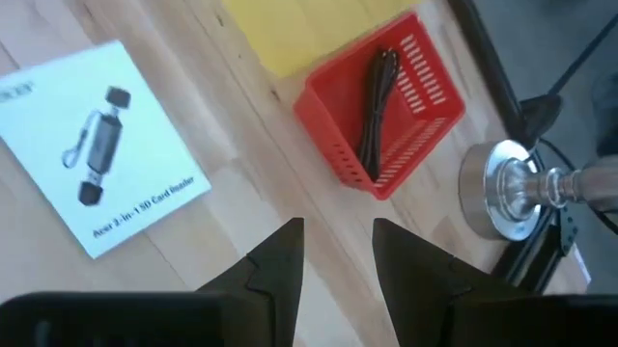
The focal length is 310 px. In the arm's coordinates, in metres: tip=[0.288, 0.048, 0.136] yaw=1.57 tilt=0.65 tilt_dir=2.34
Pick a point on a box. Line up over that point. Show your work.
Box: pixel (101, 145)
Going straight down, the gripper lands at: (228, 211)
Offset right in the picture ≈ -0.085 m
Offset up in the picture ≈ 0.043 m
Picture right, in the arm's axes = (cos(yaw), sin(yaw)) = (cos(1.57), sin(1.57)) = (0.001, 1.000)
Picture up, in the arm's axes = (-sin(yaw), cos(yaw)) = (-1.000, 0.001)
Move = offset right × picture right + offset up × picture up = -0.085 × (0.001, 1.000) + 0.043 × (-1.000, 0.001) = (-0.043, -0.085) m
Target = tip + move = (0.288, 0.048) + (-0.043, -0.085) = (0.245, -0.037) m
Distance to move = √((-0.043)² + (-0.085)²) = 0.095 m
Lined up before moving (within 0.02 m)? 0.095 ≥ 0.02, so no
